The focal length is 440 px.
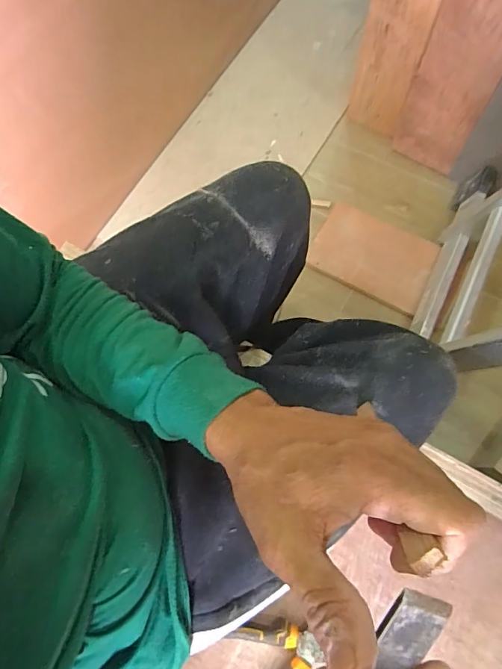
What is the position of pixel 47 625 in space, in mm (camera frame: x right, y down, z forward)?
(-118, 168, 252)

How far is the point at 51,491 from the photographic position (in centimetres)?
28.4

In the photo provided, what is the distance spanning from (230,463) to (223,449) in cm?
1.0

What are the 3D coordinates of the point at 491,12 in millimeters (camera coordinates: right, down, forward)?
(417, -558, 753)

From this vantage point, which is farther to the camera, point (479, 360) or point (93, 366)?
point (479, 360)

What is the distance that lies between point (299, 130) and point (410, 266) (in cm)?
44.1

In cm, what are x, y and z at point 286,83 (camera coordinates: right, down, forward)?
(9.6, -68.3, 118.3)

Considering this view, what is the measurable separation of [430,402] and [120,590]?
0.320 metres

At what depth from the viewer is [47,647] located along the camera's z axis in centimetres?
24.6

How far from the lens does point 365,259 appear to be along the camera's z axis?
1010 mm

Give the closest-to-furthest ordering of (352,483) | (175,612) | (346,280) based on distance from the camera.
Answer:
(352,483) < (175,612) < (346,280)

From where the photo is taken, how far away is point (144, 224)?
501 millimetres

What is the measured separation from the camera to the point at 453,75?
0.869 m

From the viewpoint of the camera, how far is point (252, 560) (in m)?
0.392

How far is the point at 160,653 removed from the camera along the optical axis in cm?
37.3

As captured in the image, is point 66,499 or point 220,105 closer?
point 66,499

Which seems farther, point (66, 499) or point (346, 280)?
point (346, 280)

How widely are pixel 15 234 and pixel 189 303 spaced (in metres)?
0.188

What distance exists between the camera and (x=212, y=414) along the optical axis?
274 millimetres

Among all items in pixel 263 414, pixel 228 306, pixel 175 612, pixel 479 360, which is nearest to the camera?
pixel 263 414

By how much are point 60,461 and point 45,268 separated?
0.156m

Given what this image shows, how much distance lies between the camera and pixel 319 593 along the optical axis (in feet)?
0.610

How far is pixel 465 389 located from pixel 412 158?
0.568 m
